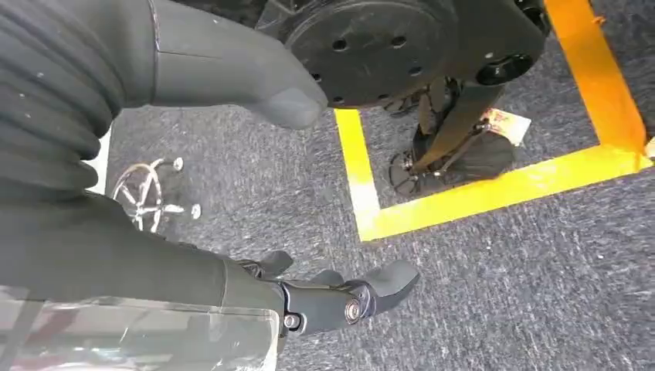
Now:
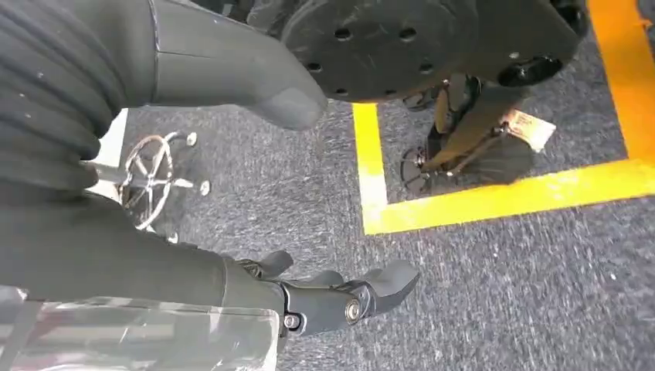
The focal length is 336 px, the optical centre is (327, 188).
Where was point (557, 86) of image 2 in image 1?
[527, 82]
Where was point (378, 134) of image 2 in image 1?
[364, 142]
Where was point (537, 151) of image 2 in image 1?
[517, 144]
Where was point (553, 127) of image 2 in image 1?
[528, 121]
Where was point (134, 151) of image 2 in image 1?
[120, 181]
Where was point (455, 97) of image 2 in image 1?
[437, 99]
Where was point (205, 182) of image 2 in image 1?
[196, 205]
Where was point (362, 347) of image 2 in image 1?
[369, 353]
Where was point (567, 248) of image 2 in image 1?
[555, 234]
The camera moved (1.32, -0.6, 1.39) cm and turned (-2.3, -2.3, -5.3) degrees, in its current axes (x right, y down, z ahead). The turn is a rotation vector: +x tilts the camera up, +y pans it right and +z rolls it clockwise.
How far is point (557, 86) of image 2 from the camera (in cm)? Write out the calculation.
Match in image 1: (527, 82)
Lens distortion: small
With the camera's turn undone = (527, 82) rotated by (2.3, 2.3, 5.3) degrees = (558, 84)
Disparity in y = 84 - 86 = -2 px, too small to triangulate
Depth by eye ≈ 60.9 cm
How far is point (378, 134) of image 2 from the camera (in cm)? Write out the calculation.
Match in image 1: (364, 142)
Lens distortion: small
With the camera's turn undone = (364, 142) rotated by (2.3, 2.3, 5.3) degrees = (383, 132)
Disparity in x = 383 - 378 = 5 px, too small to triangulate
Depth by eye ≈ 78.2 cm
